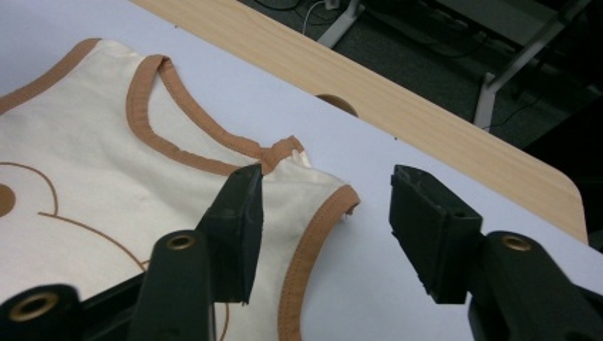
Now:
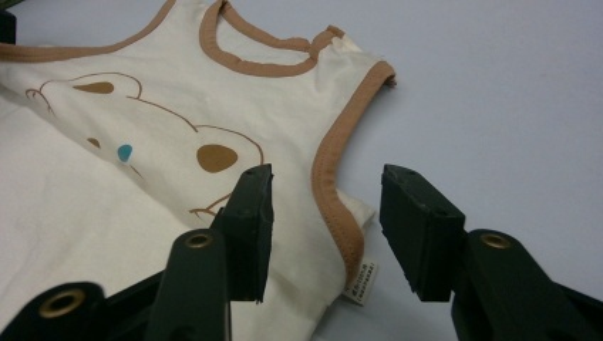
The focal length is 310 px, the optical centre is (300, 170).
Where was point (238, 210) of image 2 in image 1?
on the gripper
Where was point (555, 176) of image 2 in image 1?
out of view
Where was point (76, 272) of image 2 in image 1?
out of view
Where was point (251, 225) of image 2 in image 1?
on the gripper
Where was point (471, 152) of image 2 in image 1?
out of view
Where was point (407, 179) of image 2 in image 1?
on the gripper
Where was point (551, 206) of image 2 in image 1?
out of view
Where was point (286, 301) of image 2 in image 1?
out of view
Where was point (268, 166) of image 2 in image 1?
on the gripper
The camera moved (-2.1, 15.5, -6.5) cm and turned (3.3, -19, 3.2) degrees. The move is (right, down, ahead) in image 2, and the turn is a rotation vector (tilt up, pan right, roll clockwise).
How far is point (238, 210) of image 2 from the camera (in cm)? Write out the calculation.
Same point in image 1: it moves with the camera, so can't triangulate
Depth: about 7.2 cm
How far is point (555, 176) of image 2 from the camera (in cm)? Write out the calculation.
Same point in image 1: out of view, so can't triangulate
Depth: about 15.5 cm
